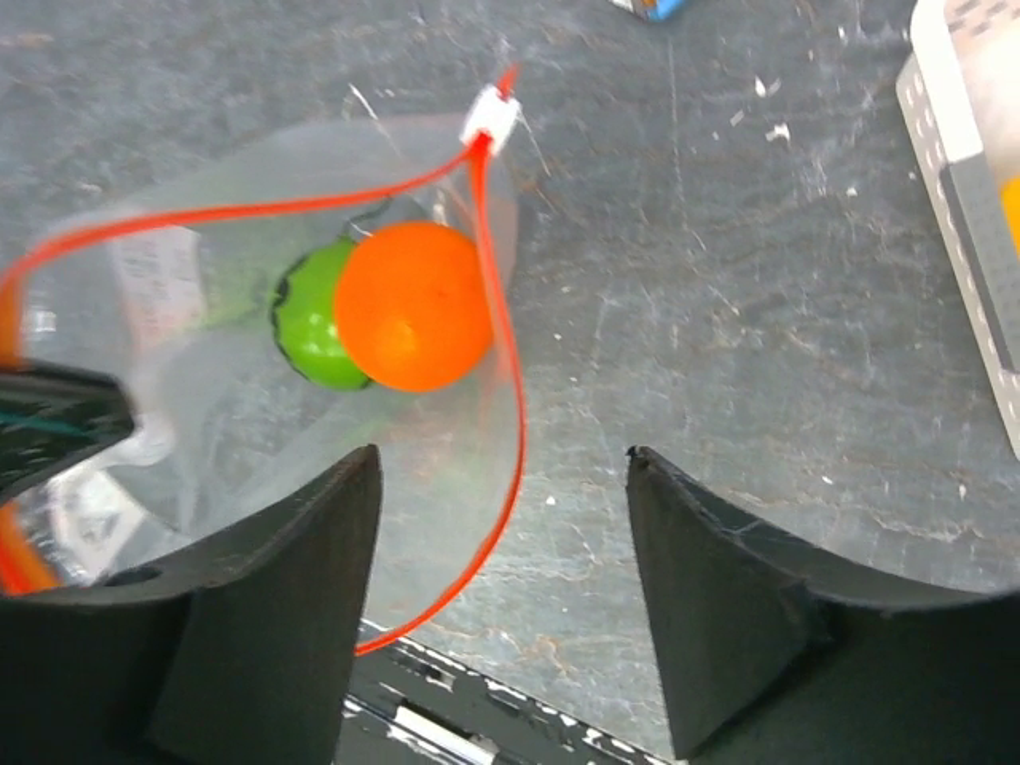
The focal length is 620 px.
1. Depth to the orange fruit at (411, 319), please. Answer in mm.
~260 mm
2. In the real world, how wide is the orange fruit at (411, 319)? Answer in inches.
~2.7 in
